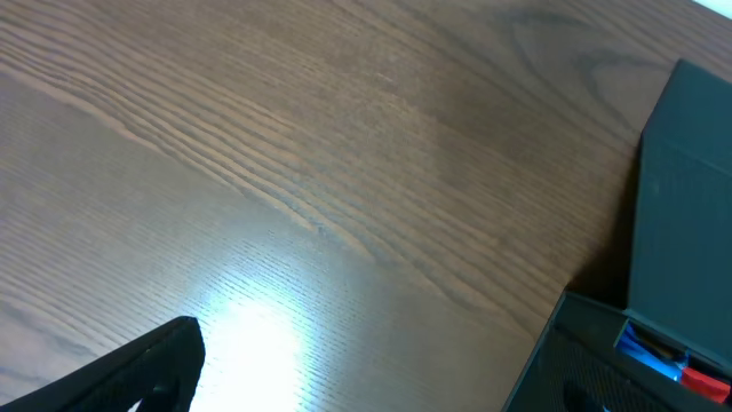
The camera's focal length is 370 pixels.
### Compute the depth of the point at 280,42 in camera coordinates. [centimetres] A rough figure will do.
34

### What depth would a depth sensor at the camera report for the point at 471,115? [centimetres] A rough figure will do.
34

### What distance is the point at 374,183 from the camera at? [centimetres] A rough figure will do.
34

